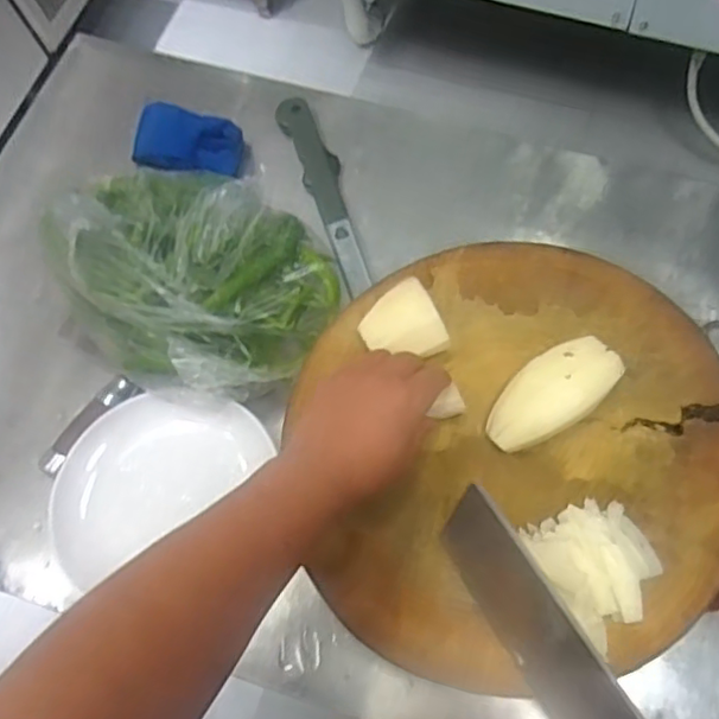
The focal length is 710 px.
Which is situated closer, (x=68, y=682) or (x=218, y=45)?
(x=68, y=682)

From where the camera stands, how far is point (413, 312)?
1.855 feet

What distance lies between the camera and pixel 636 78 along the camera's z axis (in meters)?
1.707

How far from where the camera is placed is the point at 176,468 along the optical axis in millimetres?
640

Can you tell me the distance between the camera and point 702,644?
0.549 metres

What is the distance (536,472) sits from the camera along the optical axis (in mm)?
543

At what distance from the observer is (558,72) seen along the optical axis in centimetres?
178.9

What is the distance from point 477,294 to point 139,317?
29.0cm

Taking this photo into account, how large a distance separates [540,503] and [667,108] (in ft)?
4.911

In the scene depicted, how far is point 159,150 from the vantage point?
0.765 metres

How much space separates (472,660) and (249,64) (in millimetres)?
1835

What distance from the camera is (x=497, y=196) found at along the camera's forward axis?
29.96 inches

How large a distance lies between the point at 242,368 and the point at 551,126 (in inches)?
60.24

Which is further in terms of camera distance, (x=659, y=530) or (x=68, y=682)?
(x=659, y=530)

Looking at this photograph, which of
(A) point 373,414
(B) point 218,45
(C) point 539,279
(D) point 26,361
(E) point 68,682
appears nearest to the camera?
(E) point 68,682

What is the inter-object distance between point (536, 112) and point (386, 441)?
1619mm

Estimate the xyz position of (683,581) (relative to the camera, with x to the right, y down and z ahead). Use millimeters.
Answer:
(238, 163, 488)

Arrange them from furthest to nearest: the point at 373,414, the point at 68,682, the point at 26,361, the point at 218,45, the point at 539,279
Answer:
the point at 218,45 → the point at 26,361 → the point at 539,279 → the point at 373,414 → the point at 68,682

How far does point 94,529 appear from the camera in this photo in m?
0.614

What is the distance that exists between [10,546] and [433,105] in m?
1.604

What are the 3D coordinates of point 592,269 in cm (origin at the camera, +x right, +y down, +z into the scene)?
(20.2, -7.6, 59.4)

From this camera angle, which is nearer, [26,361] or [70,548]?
[70,548]

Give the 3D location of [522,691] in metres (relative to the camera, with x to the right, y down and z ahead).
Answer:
(0.116, 0.233, 0.478)
